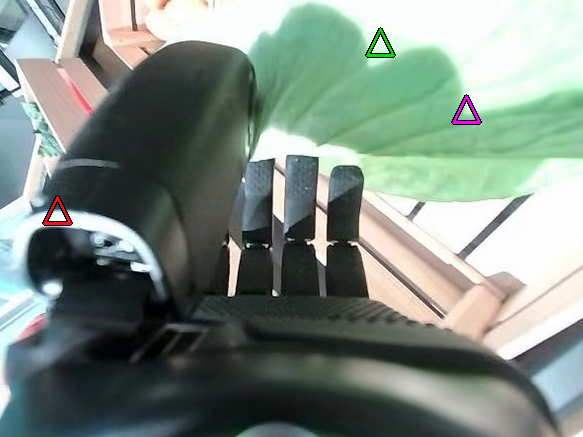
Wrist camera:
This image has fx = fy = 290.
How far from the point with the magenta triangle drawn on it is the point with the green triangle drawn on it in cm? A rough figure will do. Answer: About 5 cm.
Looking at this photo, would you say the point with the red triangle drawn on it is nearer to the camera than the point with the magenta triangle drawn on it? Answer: Yep.
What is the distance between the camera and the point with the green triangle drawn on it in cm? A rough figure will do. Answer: About 13 cm.
